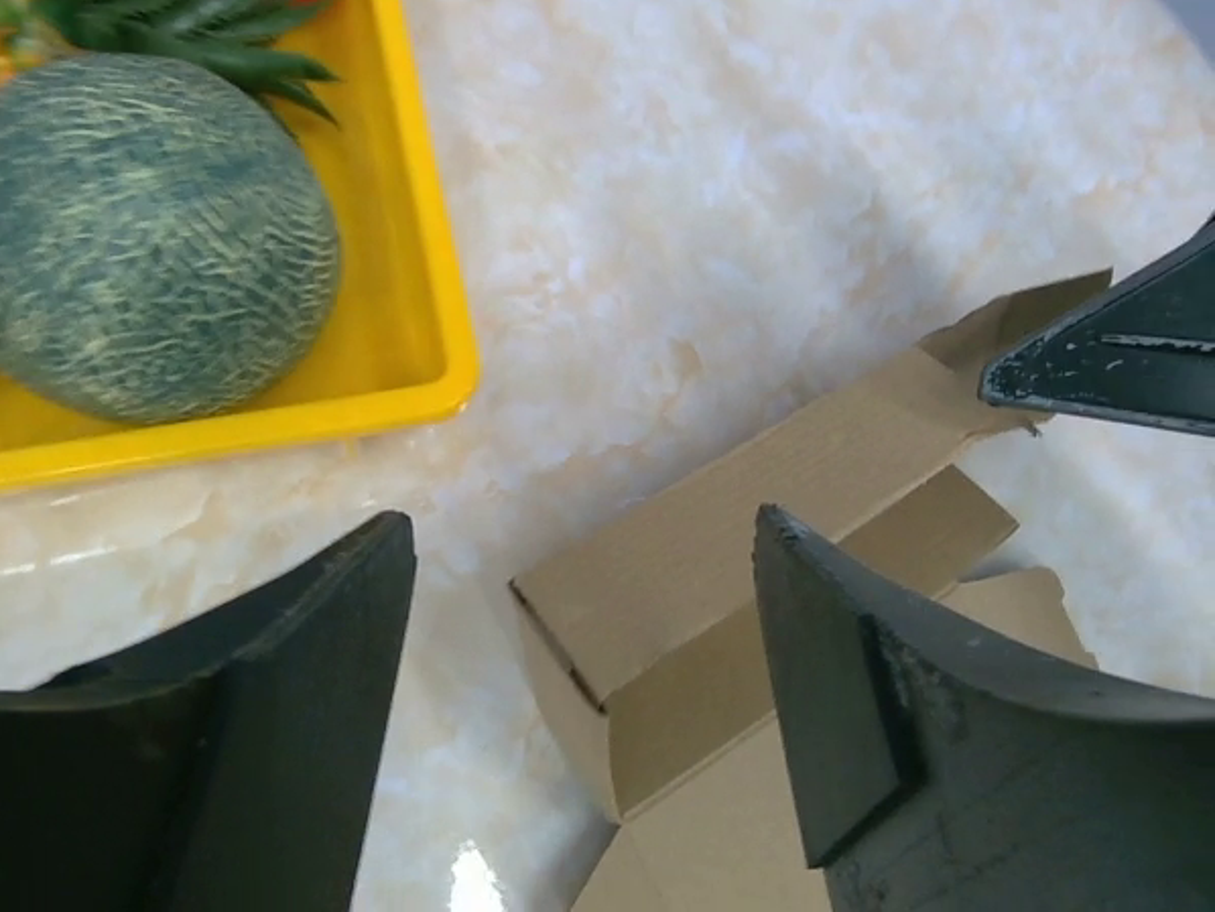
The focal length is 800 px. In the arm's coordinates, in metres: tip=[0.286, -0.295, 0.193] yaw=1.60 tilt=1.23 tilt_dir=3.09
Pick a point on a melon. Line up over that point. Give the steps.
Melon: at (133, 236)
Going straight down, the gripper lands at: (521, 597)
Error right in the picture ≈ -0.111 m
Error up in the picture ≈ 0.087 m
Picture right, in the arm's axes = (cos(yaw), sin(yaw)) = (cos(1.60), sin(1.60)) = (-0.029, 1.000)
Picture up, in the arm's axes = (-sin(yaw), cos(yaw)) = (-1.000, -0.029)
Move = error right * picture right + error up * picture up = -0.111 * (-0.029, 1.000) + 0.087 * (-1.000, -0.029) = (-0.084, -0.114) m
Target = tip + move = (0.286, -0.295) + (-0.084, -0.114) = (0.202, -0.409) m
Length of the move = sqrt((-0.084)^2 + (-0.114)^2) = 0.142 m
Lined up before the move (within 0.02 m)? 0.142 >= 0.02, so no
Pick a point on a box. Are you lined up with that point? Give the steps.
Box: at (638, 622)
Going straight down, the gripper lands at: (521, 597)
Error right in the picture ≈ 0.033 m
Error up in the picture ≈ -0.008 m
Picture right, in the arm's axes = (cos(yaw), sin(yaw)) = (cos(1.60), sin(1.60)) = (-0.029, 1.000)
Picture up, in the arm's axes = (-sin(yaw), cos(yaw)) = (-1.000, -0.029)
Move = error right * picture right + error up * picture up = 0.033 * (-0.029, 1.000) + (-0.008) * (-1.000, -0.029) = (0.007, 0.033) m
Target = tip + move = (0.286, -0.295) + (0.007, 0.033) = (0.293, -0.262) m
Length of the move = sqrt(0.007^2 + 0.033^2) = 0.034 m
Lined up (within 0.02 m)? 0.034 >= 0.02, so no
